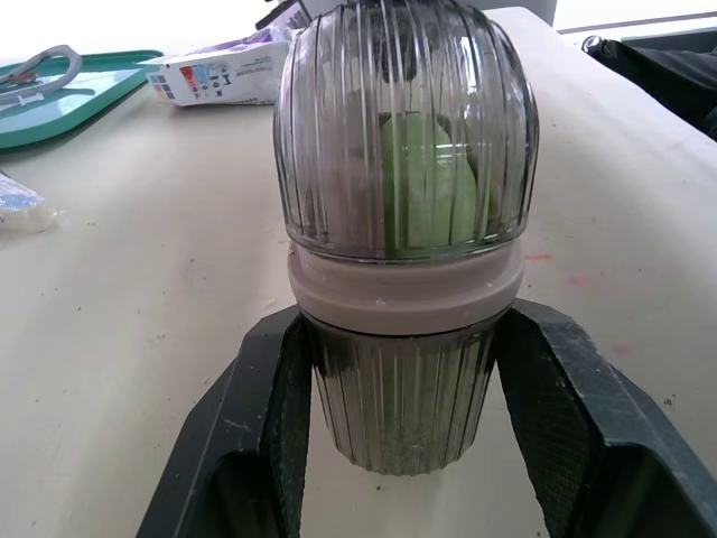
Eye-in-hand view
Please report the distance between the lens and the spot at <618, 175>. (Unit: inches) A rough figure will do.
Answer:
9 in.
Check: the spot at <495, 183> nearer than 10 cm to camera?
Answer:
Yep.
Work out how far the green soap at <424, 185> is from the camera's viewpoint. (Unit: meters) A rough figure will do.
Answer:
0.06 m.
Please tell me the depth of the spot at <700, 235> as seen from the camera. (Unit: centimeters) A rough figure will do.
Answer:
20 cm.
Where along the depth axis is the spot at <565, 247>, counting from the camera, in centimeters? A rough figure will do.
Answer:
20 cm.
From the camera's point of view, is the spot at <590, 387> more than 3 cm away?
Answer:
Yep.
